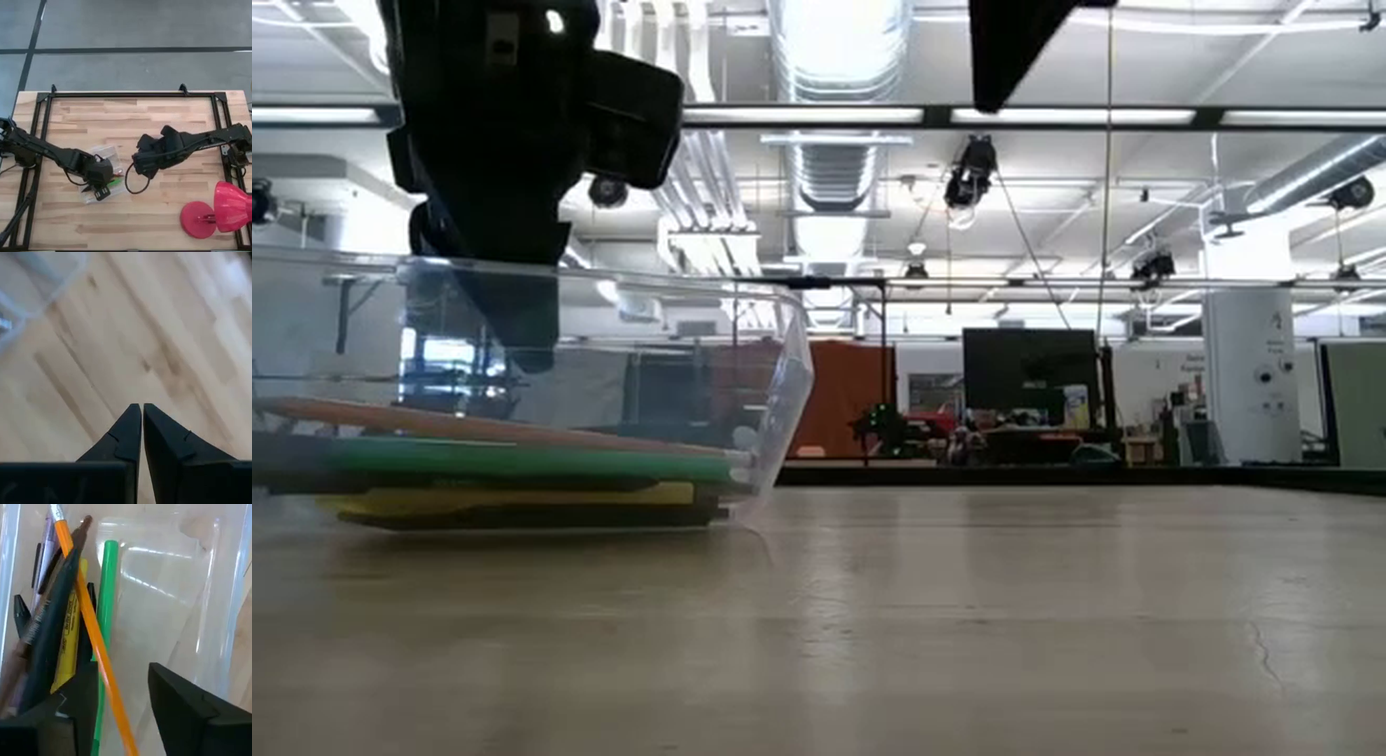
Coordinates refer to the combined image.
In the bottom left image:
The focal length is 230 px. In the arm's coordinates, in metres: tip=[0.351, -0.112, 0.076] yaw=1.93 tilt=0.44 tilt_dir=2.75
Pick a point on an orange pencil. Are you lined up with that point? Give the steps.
Orange pencil: pixel (80, 587)
Going straight down, the gripper lands at: (88, 653)
Gap right in the picture ≈ -0.014 m
Gap up in the picture ≈ 0.046 m
Picture right, in the arm's axes = (cos(yaw), sin(yaw)) = (cos(1.93), sin(1.93)) = (-0.352, 0.936)
Picture up, in the arm's axes = (-sin(yaw), cos(yaw)) = (-0.936, -0.352)
Move = gap right · picture right + gap up · picture up = -0.014 · (-0.352, 0.936) + 0.046 · (-0.936, -0.352) = (-0.038, -0.029) m
New position = tip + move = (0.351, -0.112) + (-0.038, -0.029) = (0.313, -0.141) m
Distance to move = √((-0.038)² + (-0.029)²) = 0.048 m
Lined up (within 0.02 m)? 0.048 ≥ 0.02, so no
